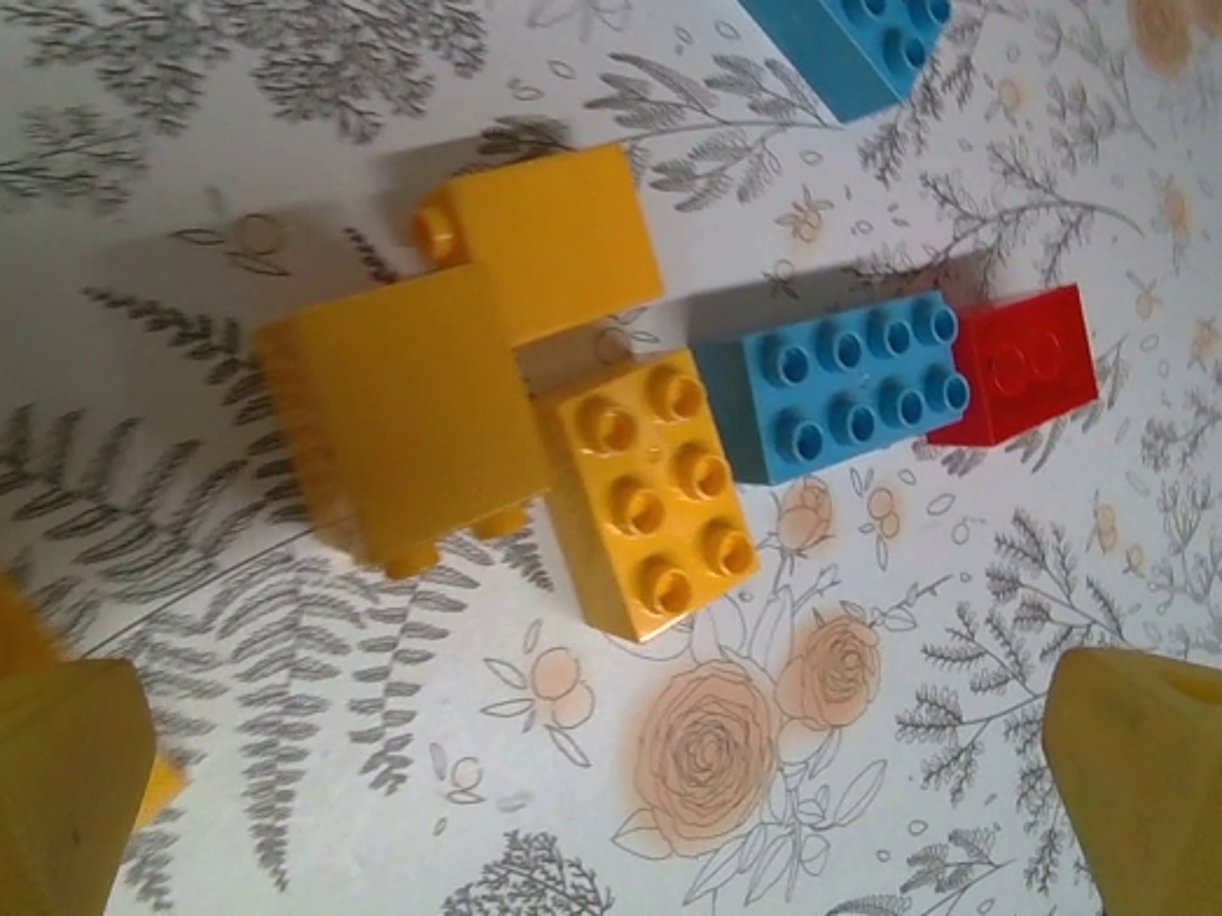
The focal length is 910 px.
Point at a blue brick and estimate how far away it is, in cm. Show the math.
Location: (837, 384)
Edges: (821, 317), (853, 455)
Apparent span = sqrt((853 - 821)^2 + (455 - 317)^2) = 142 px
Real span ≈ 3.1 cm
Distance from the camera = focal length * real span / apparent span = 910 * 3.1 / 142 = 19.9 cm
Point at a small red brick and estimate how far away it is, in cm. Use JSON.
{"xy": [1019, 365], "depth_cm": 22.6}
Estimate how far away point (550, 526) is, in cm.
18.1
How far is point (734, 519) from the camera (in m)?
0.181
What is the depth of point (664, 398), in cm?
16.9
